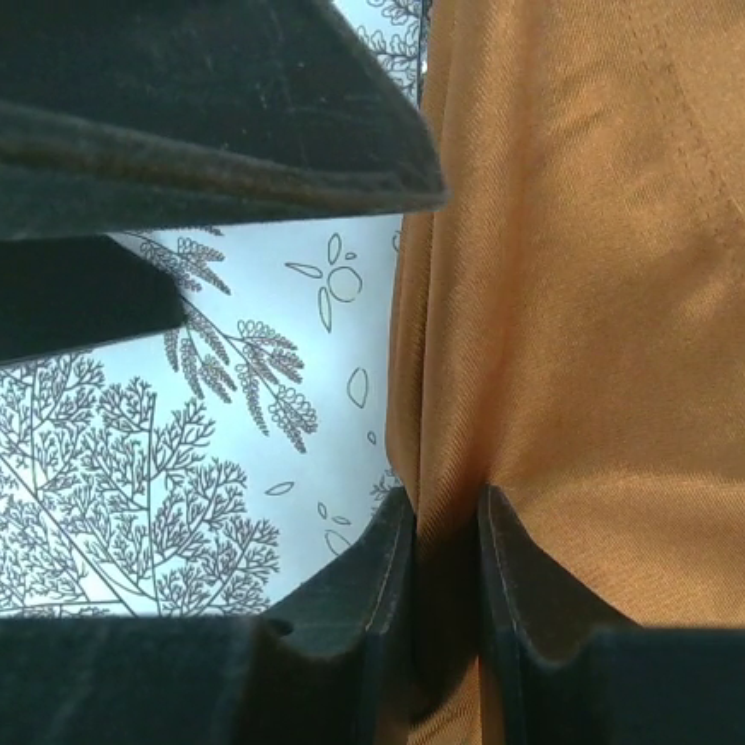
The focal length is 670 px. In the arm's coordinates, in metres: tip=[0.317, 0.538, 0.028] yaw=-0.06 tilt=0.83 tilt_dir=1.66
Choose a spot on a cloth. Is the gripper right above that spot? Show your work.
Cloth: at (699, 311)
Spot straight below the gripper: (449, 503)
Offset right in the image: about 0.053 m
Offset up in the image: about 0.042 m
Image right, in the arm's axes = (cos(yaw), sin(yaw)) = (cos(-0.06), sin(-0.06)) = (0.998, -0.060)
Image up, in the arm's axes = (-sin(yaw), cos(yaw)) = (0.060, 0.998)
Move = offset right * image right + offset up * image up = 0.053 * (0.998, -0.060) + 0.042 * (0.060, 0.998) = (0.055, 0.039) m
Goal = tip + move = (0.317, 0.538) + (0.055, 0.039) = (0.372, 0.577) m
Distance to move = sqrt(0.055^2 + 0.039^2) = 0.067 m
Lined up (within 0.02 m)? 0.067 >= 0.02, so no
